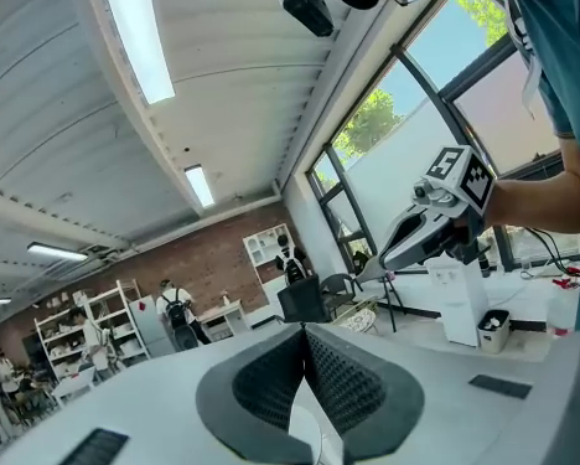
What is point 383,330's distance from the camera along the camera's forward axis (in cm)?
216.3

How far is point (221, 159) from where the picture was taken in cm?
309.2

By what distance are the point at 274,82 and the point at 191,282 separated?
465.1cm

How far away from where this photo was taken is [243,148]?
307.0 centimetres

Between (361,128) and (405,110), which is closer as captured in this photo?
(405,110)

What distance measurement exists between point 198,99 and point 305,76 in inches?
53.22

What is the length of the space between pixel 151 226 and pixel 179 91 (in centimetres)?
373.4

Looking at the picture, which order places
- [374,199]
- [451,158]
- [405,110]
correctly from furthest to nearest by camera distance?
[374,199]
[405,110]
[451,158]

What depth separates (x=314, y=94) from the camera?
231.5cm

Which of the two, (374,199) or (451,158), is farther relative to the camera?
(374,199)

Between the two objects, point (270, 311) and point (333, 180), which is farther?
point (270, 311)

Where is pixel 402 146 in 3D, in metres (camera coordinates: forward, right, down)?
(2.013, 1.407, -1.093)

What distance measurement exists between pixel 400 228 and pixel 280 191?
5.105 metres

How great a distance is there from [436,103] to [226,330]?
5.686 m

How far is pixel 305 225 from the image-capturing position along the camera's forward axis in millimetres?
4720

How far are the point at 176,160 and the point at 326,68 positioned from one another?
8.095ft

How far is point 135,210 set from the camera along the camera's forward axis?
3.173m

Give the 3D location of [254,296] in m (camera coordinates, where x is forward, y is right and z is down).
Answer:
(4.785, -0.944, 1.704)

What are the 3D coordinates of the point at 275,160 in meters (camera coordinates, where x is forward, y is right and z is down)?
(4.010, -0.327, -1.600)

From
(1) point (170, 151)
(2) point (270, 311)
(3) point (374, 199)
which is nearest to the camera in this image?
(1) point (170, 151)

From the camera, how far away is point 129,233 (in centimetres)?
389.1

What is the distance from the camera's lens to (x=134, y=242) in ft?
13.770

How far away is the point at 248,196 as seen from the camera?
5.201 m
